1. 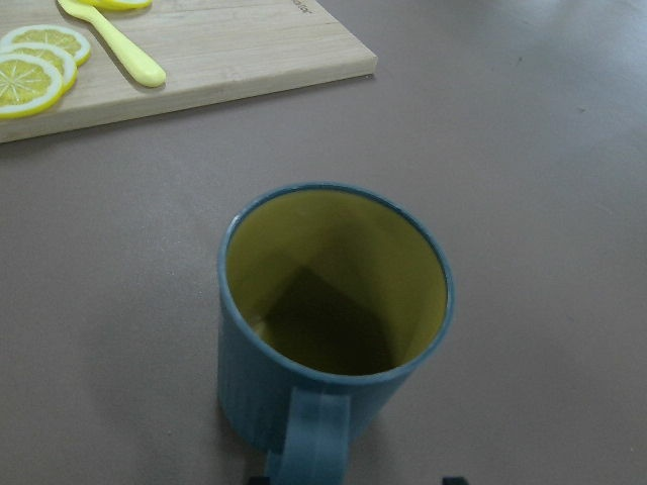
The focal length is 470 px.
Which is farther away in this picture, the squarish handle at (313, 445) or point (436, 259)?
point (436, 259)
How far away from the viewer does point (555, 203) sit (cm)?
37
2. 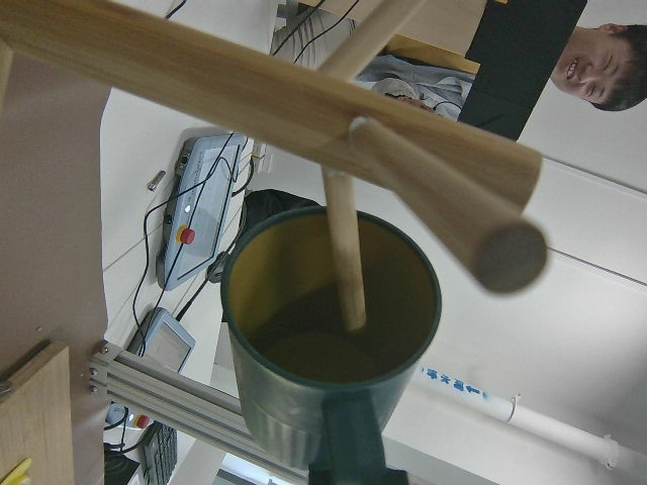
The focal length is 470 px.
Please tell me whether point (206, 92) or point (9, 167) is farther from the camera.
point (9, 167)
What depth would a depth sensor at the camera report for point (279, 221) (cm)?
19
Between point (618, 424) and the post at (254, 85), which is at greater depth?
point (618, 424)
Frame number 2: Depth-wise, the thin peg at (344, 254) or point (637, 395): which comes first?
thin peg at (344, 254)
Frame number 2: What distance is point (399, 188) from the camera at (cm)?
8
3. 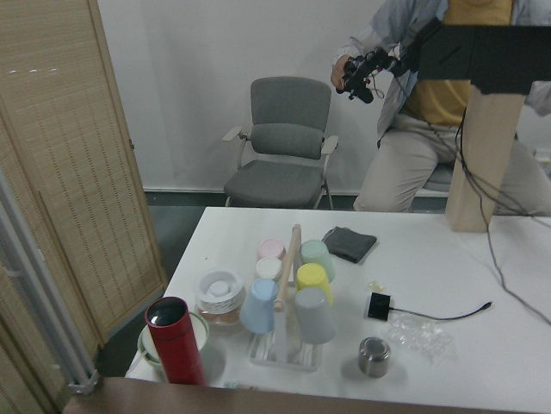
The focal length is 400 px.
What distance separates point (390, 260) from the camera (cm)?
101
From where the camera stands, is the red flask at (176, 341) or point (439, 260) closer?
red flask at (176, 341)
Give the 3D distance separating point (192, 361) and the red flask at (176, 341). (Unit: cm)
7
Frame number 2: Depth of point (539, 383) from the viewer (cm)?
272
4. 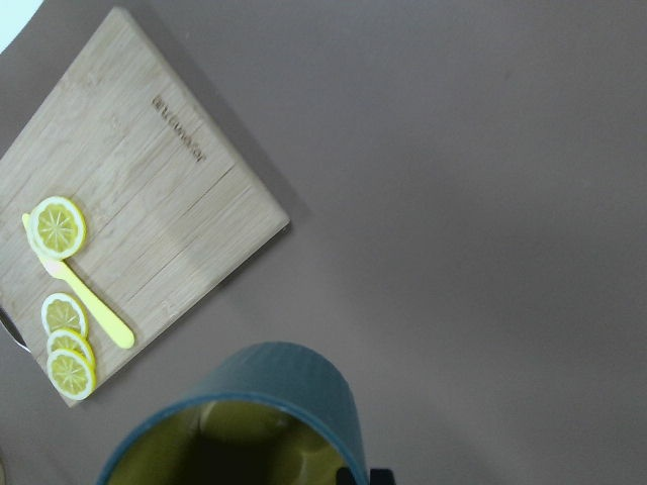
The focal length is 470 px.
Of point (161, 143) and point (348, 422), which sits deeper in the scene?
point (161, 143)
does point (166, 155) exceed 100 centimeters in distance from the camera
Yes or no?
no
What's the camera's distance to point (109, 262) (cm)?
44
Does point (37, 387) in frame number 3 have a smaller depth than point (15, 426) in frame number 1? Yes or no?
no
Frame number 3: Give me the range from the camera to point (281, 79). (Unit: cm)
207
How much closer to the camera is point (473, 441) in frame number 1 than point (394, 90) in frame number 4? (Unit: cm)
12
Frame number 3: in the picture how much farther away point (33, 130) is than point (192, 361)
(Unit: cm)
45
